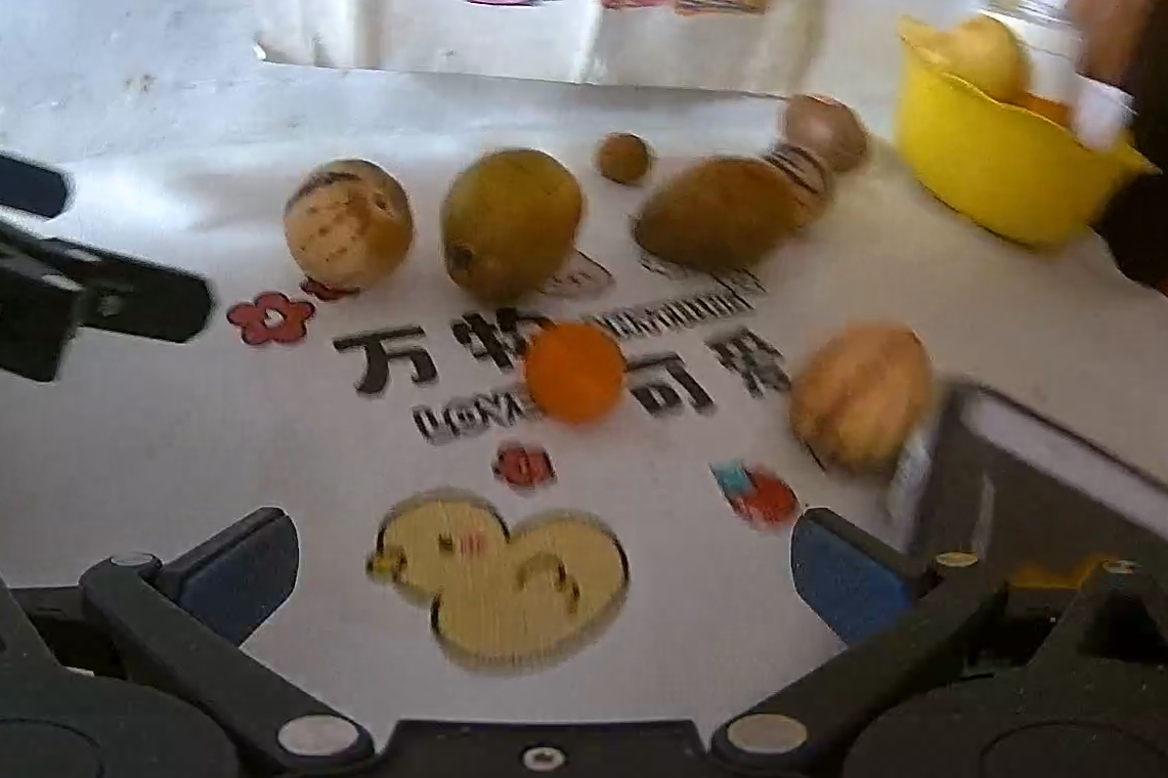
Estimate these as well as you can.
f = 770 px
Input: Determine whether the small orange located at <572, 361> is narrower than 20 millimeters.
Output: No.
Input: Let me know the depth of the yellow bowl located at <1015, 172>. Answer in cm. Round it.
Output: 42 centimeters.
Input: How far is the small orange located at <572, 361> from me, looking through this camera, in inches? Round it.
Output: 10 inches.
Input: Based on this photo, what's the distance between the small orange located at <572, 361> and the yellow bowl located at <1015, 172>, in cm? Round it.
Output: 36 centimeters.
